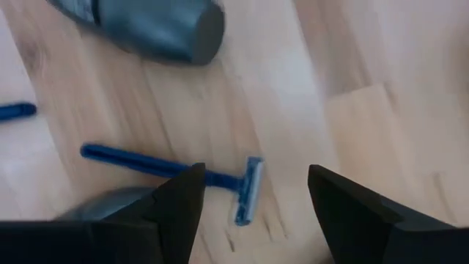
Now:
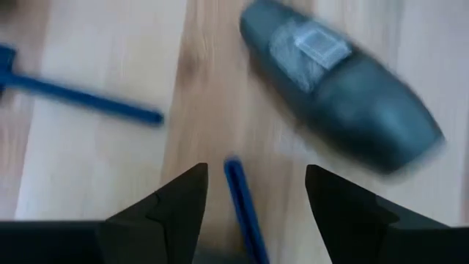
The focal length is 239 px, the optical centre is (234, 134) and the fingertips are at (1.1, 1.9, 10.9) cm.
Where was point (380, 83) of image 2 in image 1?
out of view
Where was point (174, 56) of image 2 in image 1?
[13, 47]
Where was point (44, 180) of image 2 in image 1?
out of view
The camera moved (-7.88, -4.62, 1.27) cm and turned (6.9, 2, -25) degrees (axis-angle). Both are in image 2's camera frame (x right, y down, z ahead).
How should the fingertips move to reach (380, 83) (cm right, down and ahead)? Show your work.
Match in image 1: out of view, so can't triangulate
Estimated depth ≈ 10.1 cm
Right of the camera = (x - centre x) × depth / focal length = (380 - 234) × 10.1 / 239 = 6.2 cm
Down from the camera = (y - centre y) × depth / focal length = (83 - 134) × 10.1 / 239 = -2.2 cm
Offset = (right, down, depth) - fingertips = (6.2, -2.2, 10.1) - (1.1, 1.9, 10.9) = (5.1, -4.1, -0.8) cm
Would closing now pinch that exact spot? no
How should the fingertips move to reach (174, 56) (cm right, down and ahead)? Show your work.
Match in image 1: (13, 47)
Lens distortion: small
Corrected for the turn = (13, 47) rotated by (-6.9, -2, 25) degrees = (61, -8)
Parallax in x = 61 - 174 = -113 px
Pixels from centre = 61 - 234 = -173 px
Depth = (focal length × move right - pixels from centre × move ahead) / parallax = (239 × (-7.88) - (-173) × 1.27) / (-113) = (-1883.32 - (-219.71)) / (-113) = -1663.61 / (-113) = 14.7 cm
Right of the camera = (x - centre x) × depth / focal length = (174 - 234) × 14.7 / 239 = -3.7 cm
Down from the camera = (y - centre y) × depth / focal length = (56 - 134) × 14.7 / 239 = -4.8 cm
Offset = (right, down, depth) - fingertips = (-3.7, -4.8, 14.7) - (1.1, 1.9, 10.9) = (-4.8, -6.7, 3.8) cm
Would closing now pinch that exact spot? no
